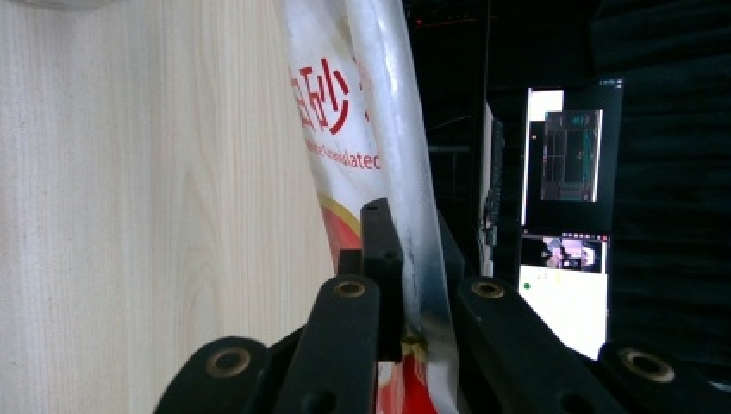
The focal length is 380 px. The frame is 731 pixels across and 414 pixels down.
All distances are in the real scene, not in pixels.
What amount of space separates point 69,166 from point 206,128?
0.340 ft

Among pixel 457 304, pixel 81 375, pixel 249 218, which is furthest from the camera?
pixel 249 218

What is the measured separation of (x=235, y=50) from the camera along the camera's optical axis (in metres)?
0.318

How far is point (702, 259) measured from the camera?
4.892ft

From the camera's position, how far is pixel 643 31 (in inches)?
56.01

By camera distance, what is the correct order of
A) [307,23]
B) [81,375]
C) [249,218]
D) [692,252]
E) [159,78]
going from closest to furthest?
[307,23] < [81,375] < [159,78] < [249,218] < [692,252]

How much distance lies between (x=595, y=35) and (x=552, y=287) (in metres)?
1.008

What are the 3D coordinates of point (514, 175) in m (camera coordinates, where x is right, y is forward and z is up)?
(0.605, 1.501, 0.131)

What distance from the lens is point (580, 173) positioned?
54.48 inches

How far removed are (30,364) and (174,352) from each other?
9.4cm

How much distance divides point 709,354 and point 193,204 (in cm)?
206.9

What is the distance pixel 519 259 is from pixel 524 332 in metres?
1.601

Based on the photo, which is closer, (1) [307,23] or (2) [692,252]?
(1) [307,23]

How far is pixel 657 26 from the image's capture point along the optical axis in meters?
1.411

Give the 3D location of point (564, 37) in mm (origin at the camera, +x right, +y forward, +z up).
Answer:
(740, 1370, 629)

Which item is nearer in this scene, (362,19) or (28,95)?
(362,19)

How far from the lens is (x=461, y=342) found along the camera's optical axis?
0.070 metres

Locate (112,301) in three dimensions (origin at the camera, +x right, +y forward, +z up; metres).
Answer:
(-0.157, 0.232, -0.058)

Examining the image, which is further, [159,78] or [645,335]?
[645,335]

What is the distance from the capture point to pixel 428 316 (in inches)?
2.96

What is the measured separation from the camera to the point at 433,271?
0.251ft

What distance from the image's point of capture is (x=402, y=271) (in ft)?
0.261

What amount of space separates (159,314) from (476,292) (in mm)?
261
